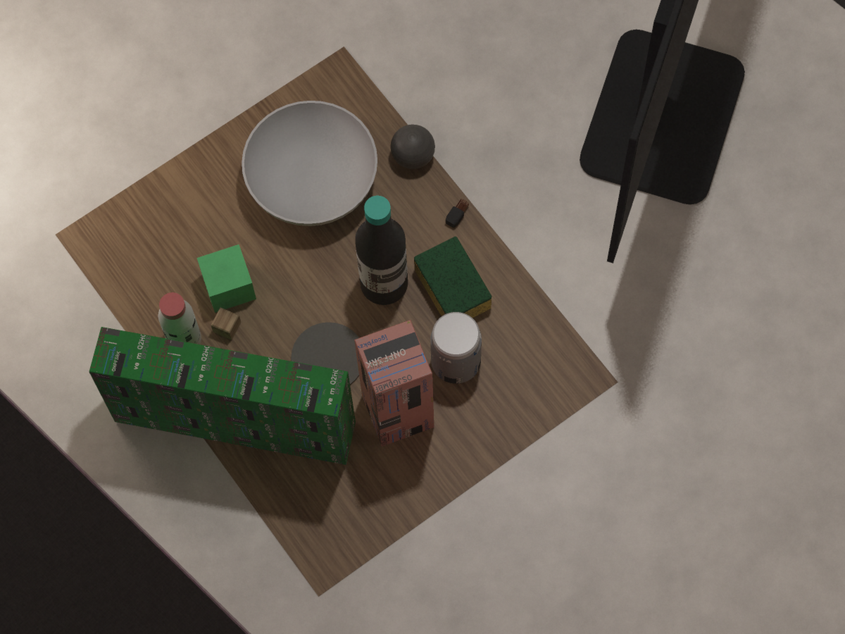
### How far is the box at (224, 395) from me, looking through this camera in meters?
About 2.26 m.

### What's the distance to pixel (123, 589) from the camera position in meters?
About 3.31 m.

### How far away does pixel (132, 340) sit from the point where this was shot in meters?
About 2.29 m.

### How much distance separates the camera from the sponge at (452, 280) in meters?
About 2.47 m.

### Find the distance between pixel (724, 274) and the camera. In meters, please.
About 2.51 m.

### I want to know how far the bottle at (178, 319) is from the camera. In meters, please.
About 2.39 m.

